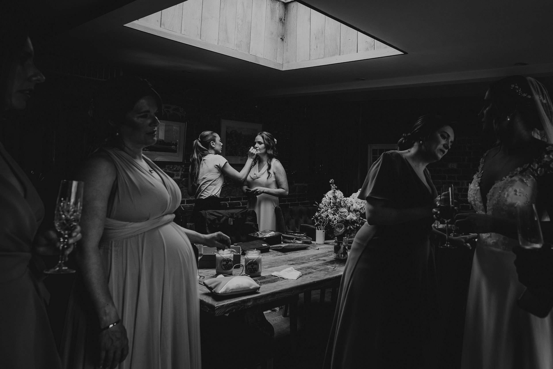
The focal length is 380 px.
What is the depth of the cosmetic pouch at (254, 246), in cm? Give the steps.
Opposite edges: (236, 244), (268, 244)
Physical size ~ 27.6 cm
Size in the image = 268 - 236 = 32 px
Distance = focal length * physical size / size in the image = 380 * 27.6 / 32 = 327.8 cm
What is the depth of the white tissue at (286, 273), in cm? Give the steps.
Opposite edges: (273, 272), (301, 275)
Physical size ~ 19.2 cm
Size in the image = sqrt((301 - 273)**2 + (275 - 272)**2) = 28 px
Distance = focal length * physical size / size in the image = 380 * 19.2 / 28 = 260.6 cm
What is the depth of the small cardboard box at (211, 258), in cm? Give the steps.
Opposite edges: (198, 261), (240, 260)
Physical size ~ 30.2 cm
Size in the image = sqrt((240 - 198)**2 + (261 - 260)**2) = 42 px
Distance = focal length * physical size / size in the image = 380 * 30.2 / 42 = 273.2 cm
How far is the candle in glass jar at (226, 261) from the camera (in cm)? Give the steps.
Opposite edges: (227, 248), (227, 274)
Physical size ~ 17.2 cm
Size in the image = 274 - 248 = 26 px
Distance = focal length * physical size / size in the image = 380 * 17.2 / 26 = 251.4 cm
